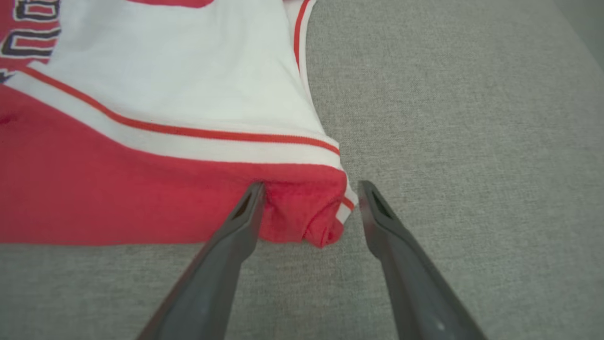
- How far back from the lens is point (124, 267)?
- Close to 99 millimetres.
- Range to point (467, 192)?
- It's 123 millimetres away.
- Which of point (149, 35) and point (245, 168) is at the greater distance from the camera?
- Farther: point (149, 35)
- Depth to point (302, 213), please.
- The camera is 102 millimetres from point (302, 213).
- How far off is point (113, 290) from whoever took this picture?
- It's roughly 96 millimetres from the lens.
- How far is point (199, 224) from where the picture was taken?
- Depth: 105 millimetres.
